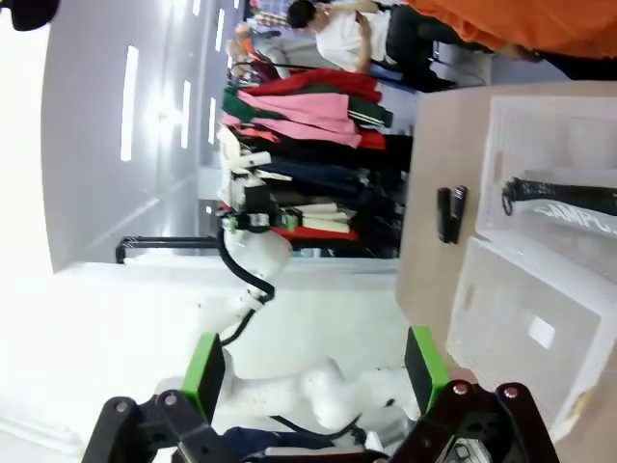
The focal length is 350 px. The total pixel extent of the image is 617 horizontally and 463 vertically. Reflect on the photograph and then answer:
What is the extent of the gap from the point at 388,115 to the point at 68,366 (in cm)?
248.6

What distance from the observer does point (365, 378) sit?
3.026ft

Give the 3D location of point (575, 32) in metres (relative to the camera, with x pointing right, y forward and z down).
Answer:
(0.358, 0.312, -0.275)

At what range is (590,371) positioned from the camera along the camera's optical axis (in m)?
0.278

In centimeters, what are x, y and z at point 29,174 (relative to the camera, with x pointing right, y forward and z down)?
(-163.5, 154.3, -36.1)

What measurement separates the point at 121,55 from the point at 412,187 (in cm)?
275.6

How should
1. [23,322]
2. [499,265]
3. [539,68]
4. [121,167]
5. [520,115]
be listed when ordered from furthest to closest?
[121,167], [23,322], [539,68], [499,265], [520,115]

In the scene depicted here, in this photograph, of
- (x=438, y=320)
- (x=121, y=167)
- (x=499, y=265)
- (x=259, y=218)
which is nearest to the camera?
(x=499, y=265)

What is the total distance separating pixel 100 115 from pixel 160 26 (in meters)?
1.589

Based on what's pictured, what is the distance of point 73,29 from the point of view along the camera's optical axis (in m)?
1.618

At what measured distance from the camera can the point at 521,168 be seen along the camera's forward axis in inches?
18.61

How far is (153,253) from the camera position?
2308 millimetres

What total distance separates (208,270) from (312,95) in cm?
118.7

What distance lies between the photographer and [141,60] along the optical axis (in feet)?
9.114

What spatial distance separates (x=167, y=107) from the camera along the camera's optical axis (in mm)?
3655

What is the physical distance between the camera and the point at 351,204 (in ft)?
6.650

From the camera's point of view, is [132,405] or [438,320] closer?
[132,405]

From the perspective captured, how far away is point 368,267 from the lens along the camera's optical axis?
2348 mm

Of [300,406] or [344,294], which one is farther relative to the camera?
[344,294]

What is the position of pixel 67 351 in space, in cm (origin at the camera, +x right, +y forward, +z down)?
(-154.9, 177.0, 73.8)

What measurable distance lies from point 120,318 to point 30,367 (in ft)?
3.250

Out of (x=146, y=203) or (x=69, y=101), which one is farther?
(x=146, y=203)

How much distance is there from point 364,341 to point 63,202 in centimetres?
213.4
